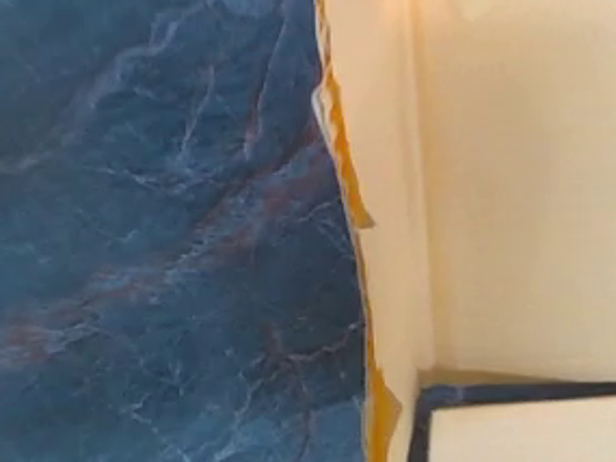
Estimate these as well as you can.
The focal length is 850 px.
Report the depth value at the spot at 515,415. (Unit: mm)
157 millimetres.
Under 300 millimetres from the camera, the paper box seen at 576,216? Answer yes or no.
Yes.
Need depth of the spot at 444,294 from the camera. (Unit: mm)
153 millimetres.
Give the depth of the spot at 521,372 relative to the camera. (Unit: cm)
16.2 centimetres.
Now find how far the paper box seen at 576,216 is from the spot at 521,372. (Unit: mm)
36 millimetres.
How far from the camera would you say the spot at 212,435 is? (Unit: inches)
6.3 inches.
